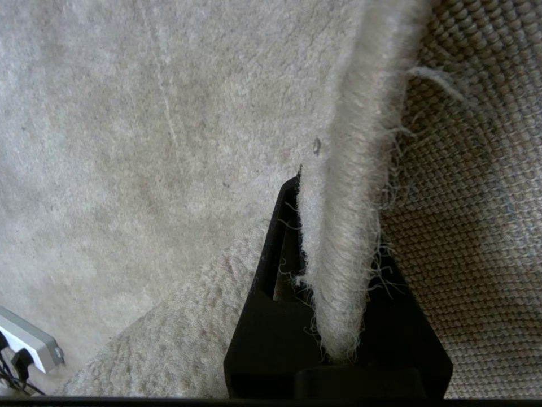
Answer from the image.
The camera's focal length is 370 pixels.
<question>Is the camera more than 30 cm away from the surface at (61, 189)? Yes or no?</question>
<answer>Yes</answer>
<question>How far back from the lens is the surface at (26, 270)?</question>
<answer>About 61.9 cm</answer>
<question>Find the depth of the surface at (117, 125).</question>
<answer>About 34.0 cm</answer>
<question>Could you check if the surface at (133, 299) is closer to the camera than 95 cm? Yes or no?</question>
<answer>Yes</answer>
